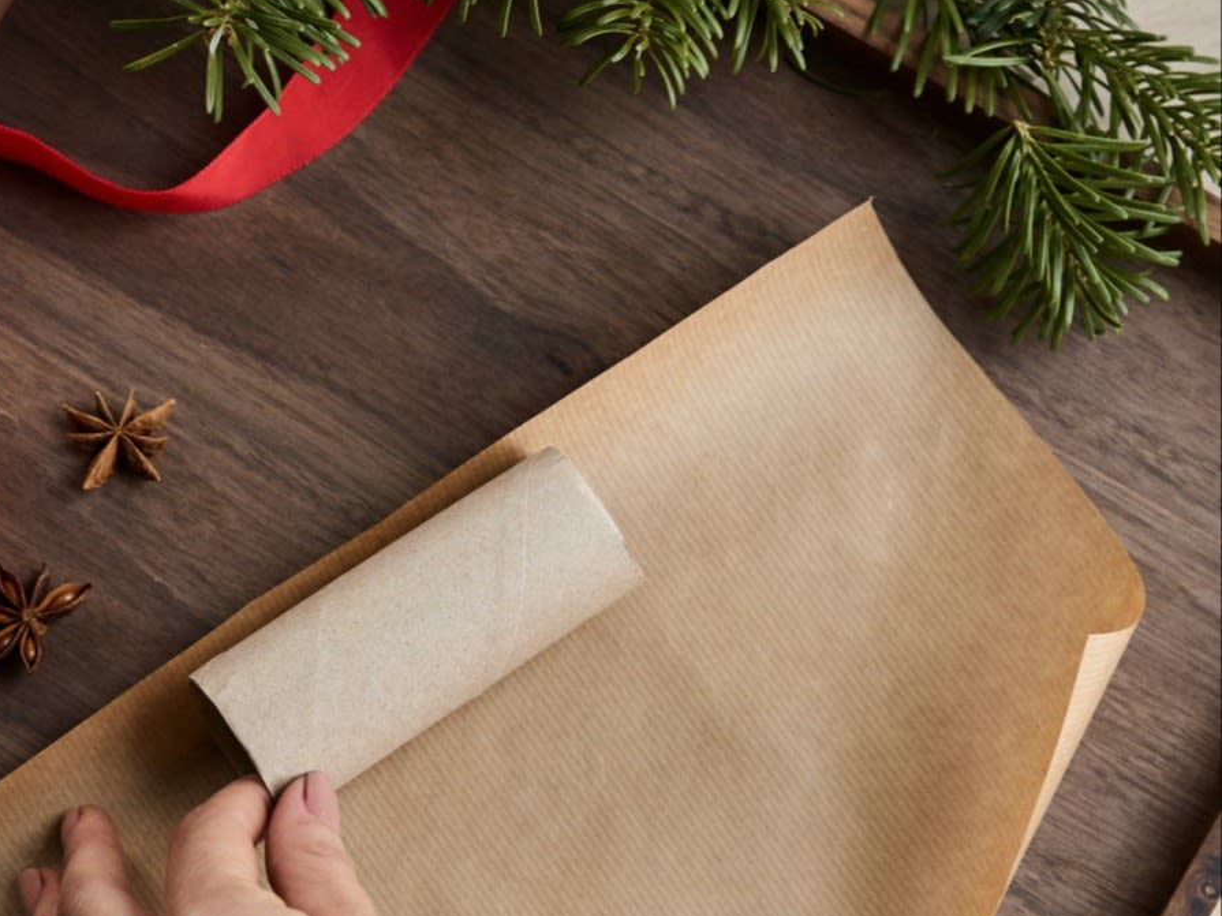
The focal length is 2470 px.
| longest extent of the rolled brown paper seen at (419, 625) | 10.0 cm |
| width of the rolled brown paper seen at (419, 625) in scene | 4.0 cm |
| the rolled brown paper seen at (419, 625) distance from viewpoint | 55.4 cm |
